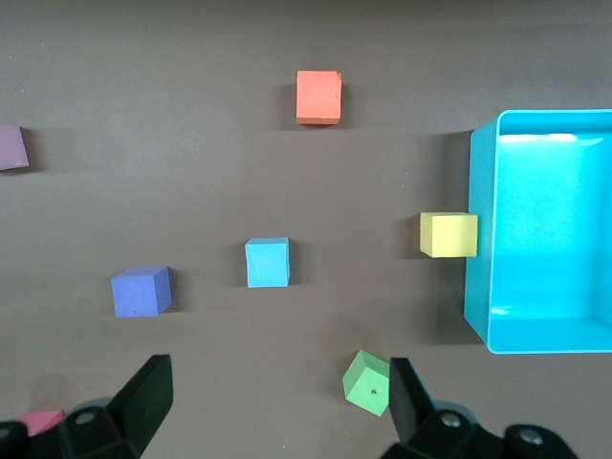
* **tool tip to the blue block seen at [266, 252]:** 364 mm.
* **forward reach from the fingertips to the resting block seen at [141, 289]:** 365 mm.
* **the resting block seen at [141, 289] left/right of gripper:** Left.
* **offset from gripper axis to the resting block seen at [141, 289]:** Left: 227 mm, down: 67 mm.
